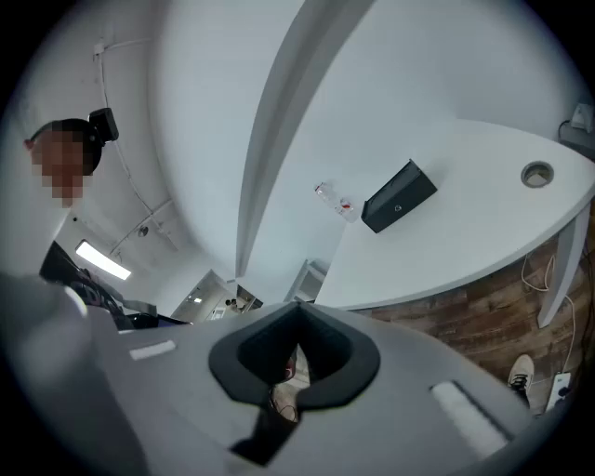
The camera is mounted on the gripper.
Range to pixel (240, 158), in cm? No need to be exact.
72 cm.

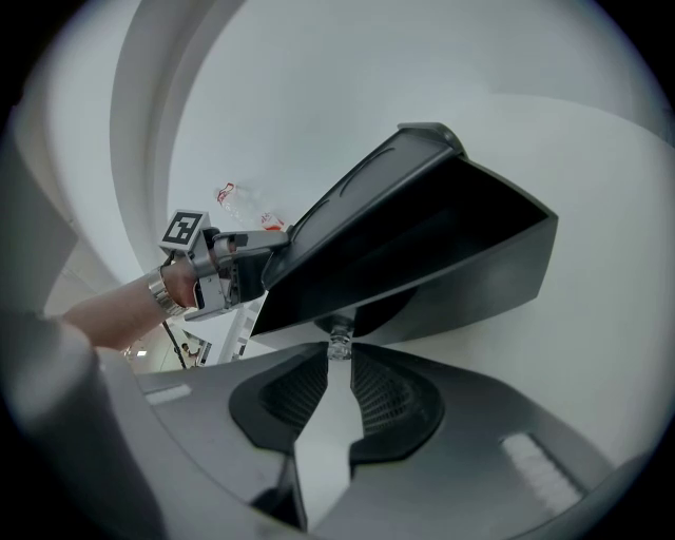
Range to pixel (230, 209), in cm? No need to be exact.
40 cm.

